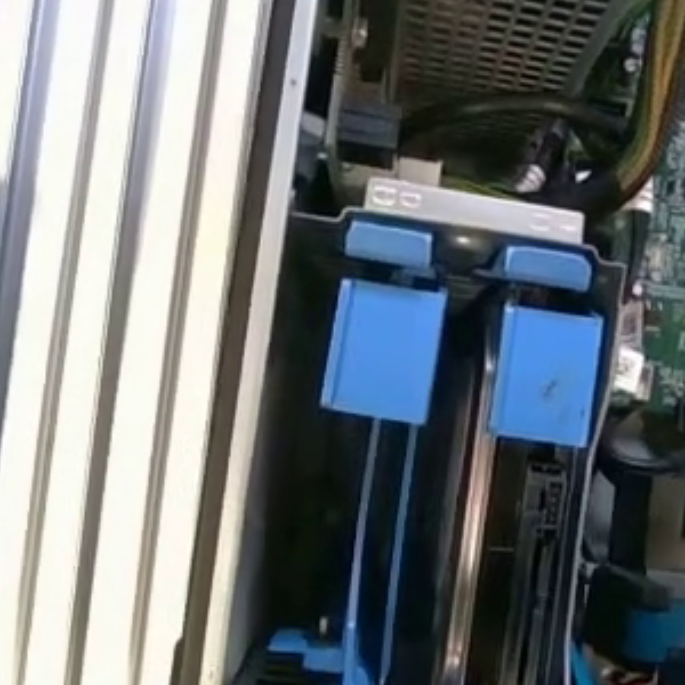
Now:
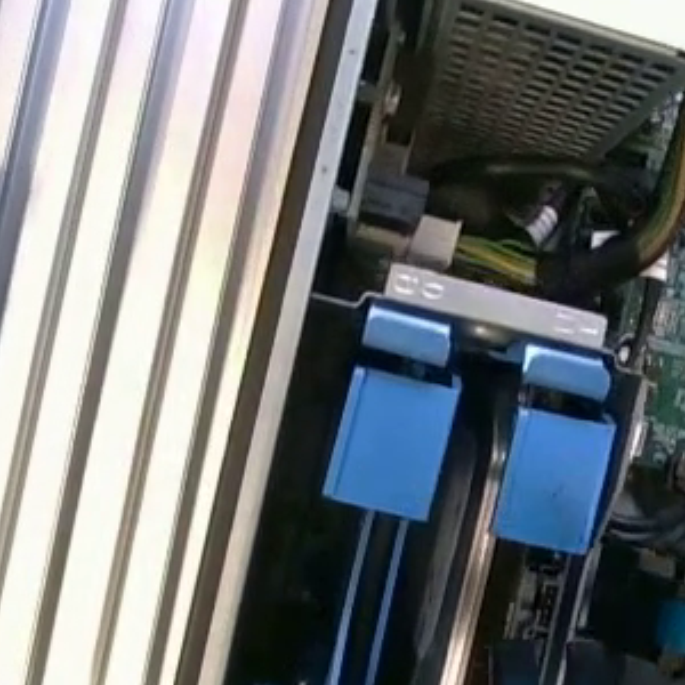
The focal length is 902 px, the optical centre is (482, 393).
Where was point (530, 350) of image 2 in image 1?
[511, 249]
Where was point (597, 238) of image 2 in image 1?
[579, 177]
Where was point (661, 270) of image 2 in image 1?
[646, 203]
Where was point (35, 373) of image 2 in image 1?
[51, 374]
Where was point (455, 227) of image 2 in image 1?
[436, 166]
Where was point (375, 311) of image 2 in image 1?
[356, 224]
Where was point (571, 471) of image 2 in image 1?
[563, 365]
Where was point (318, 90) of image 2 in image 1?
[281, 10]
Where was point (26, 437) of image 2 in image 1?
[47, 437]
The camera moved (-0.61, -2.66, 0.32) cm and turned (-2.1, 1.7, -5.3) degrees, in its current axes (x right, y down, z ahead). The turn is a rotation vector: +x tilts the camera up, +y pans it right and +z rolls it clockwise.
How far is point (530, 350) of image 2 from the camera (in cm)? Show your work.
In image 1: (511, 249)
Lens distortion: small
Corrected for the turn = (511, 249) rotated by (2.1, -1.7, 5.3) degrees = (499, 217)
Parallax in y = 217 - 350 = -133 px
Pixels from centre = 217 - 393 = -176 px
Depth = (focal length * move down - pixels from centre * move ahead) / parallax = (902 * (-2.66) - (-176) * 0.32) / (-133) = (-2399.32 - (-56.32)) / (-133) = -2343 / (-133) = 17.6 cm
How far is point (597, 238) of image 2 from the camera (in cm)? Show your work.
In image 1: (579, 177)
Lens distortion: small
Corrected for the turn = (579, 177) rotated by (2.1, -1.7, 5.3) degrees = (574, 151)
Parallax in y = 151 - 238 = -87 px
Pixels from centre = 151 - 393 = -242 px
Depth = (focal length * move down - pixels from centre * move ahead) / parallax = (902 * (-2.66) - (-242) * 0.32) / (-87) = (-2399.32 - (-77.44)) / (-87) = -2321.88 / (-87) = 26.7 cm
